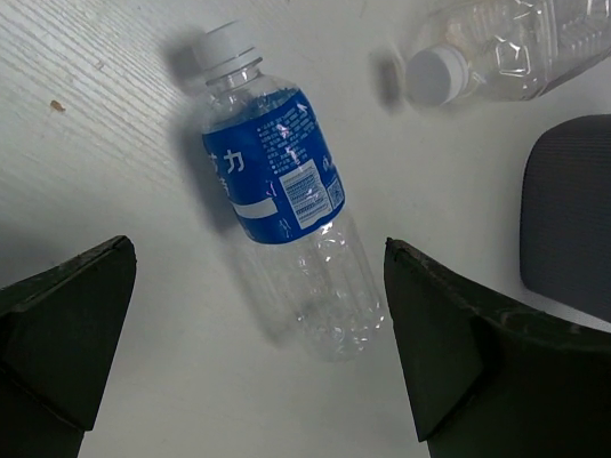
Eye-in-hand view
If the white cap at [437, 72] and the bottle at [265, 146] were swept leftward together in the camera's view, which of the bottle at [265, 146] or the white cap at [437, 72] would be at the back, liable to be bumped from behind?
A. the bottle B. the white cap
Answer:
B
If the white cap at [437, 72] were moved slightly leftward in the frame, would it get farther from the bottle at [265, 146] in the image?
A. no B. yes
Answer:
A
If you scatter-plot the objects' pixel coordinates on matplotlib's default y-up axes without inverting them, which of the bottle at [265, 146] or the white cap at [437, 72] is plotted lower?
A. the white cap B. the bottle
Answer:
A
